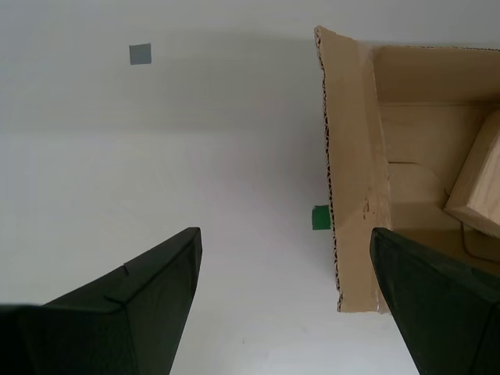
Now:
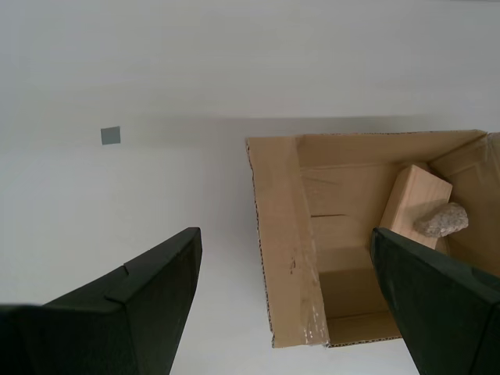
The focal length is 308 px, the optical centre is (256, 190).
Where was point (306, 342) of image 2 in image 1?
[377, 309]
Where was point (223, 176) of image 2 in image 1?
[268, 109]
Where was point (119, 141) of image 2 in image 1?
[149, 62]
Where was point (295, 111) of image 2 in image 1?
[362, 33]
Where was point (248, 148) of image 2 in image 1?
[318, 40]
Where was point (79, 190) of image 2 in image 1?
[104, 116]
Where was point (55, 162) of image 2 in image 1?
[78, 83]
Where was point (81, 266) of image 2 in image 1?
[105, 201]
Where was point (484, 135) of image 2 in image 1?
out of view
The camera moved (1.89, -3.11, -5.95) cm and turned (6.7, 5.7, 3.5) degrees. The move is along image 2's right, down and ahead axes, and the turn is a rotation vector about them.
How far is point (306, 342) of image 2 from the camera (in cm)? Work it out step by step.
In image 1: (377, 309)
Lens distortion: small
Corrected for the turn = (377, 309) rotated by (-6.7, -5.7, -3.5) degrees = (356, 340)
Disparity in x = 356 - 306 = 50 px
Pixels from centre = 356 - 256 = 100 px
Depth = (focal length * move right - pixels from centre * move ahead) / disparity = (308 * 1.89 - 100 * (-5.95)) / 50 = (582.12 - (-595)) / 50 = 1177.12 / 50 = 23.5 cm
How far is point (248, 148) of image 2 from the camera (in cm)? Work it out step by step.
In image 1: (318, 40)
Lens distortion: small
Corrected for the turn = (318, 40) rotated by (-6.7, -5.7, -3.5) degrees = (277, 82)
Disparity in y = 82 - 148 = -66 px
Pixels from centre = 82 - 190 = -108 px
Depth = (focal length * move down - pixels from centre * move ahead) / disparity = (308 * (-3.11) - (-108) * (-5.95)) / (-66) = (-957.88 - 642.6) / (-66) = -1600.48 / (-66) = 24.2 cm
